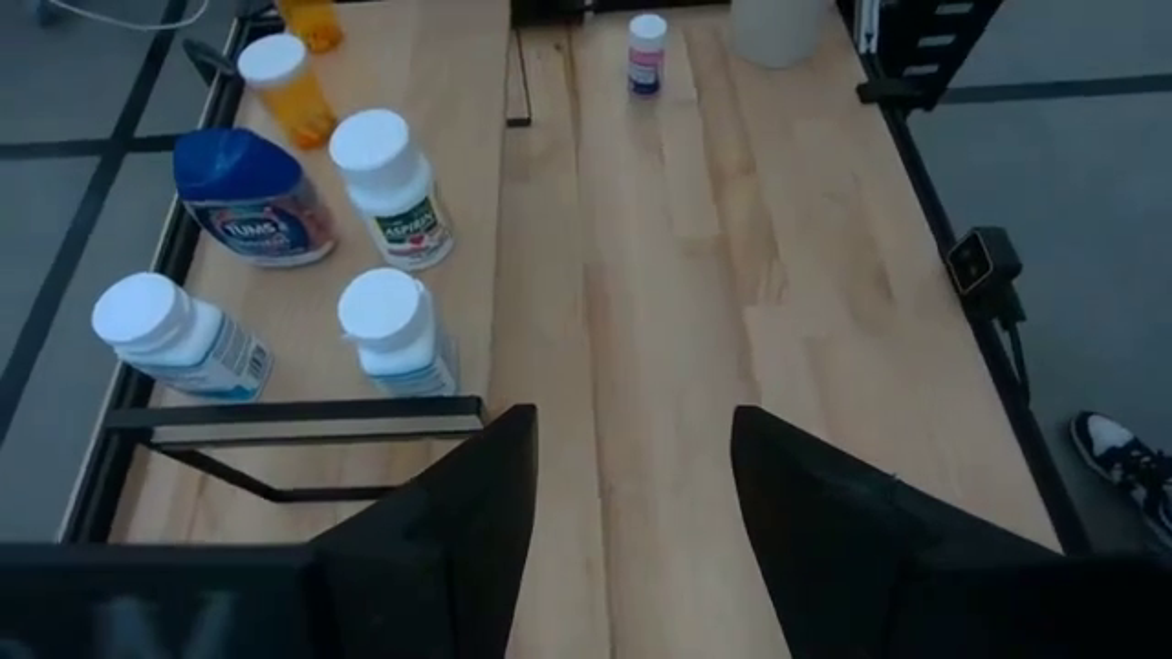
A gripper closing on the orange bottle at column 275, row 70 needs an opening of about 0.04 m.
